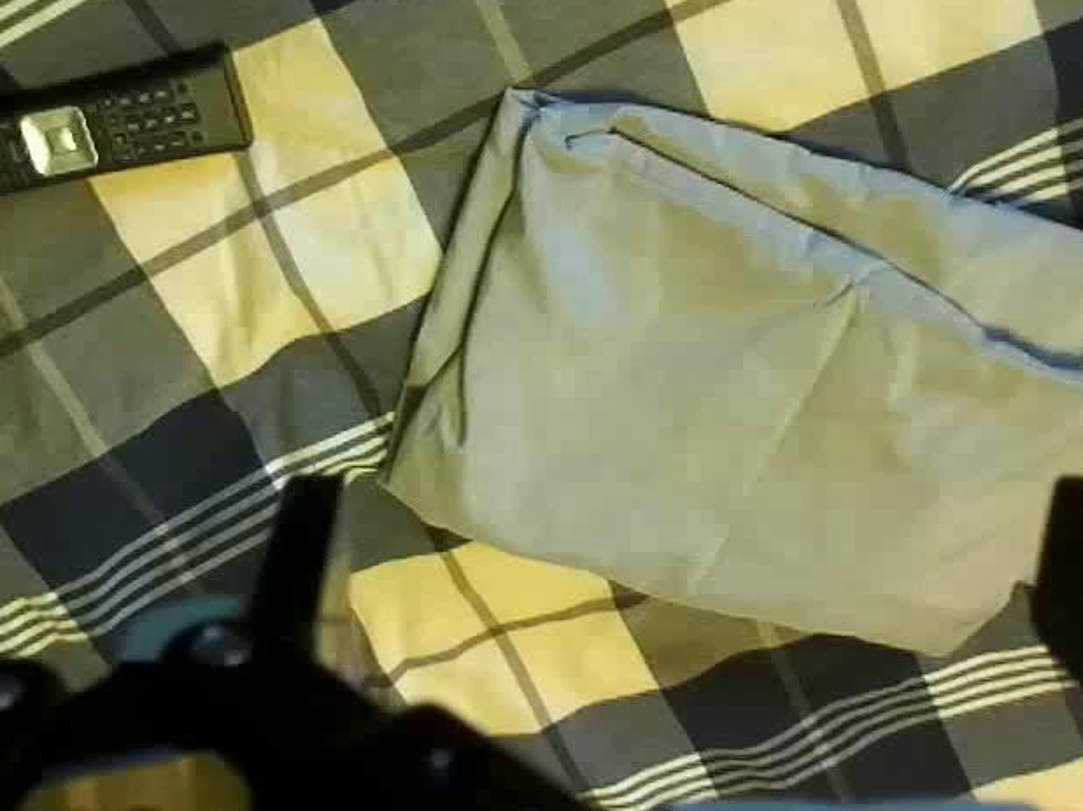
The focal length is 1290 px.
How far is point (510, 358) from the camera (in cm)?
69.4
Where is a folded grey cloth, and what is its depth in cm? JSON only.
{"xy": [784, 365], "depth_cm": 68.9}
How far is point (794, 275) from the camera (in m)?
0.668
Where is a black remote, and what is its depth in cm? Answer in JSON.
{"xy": [67, 128], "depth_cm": 65.6}
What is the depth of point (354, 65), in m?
0.643
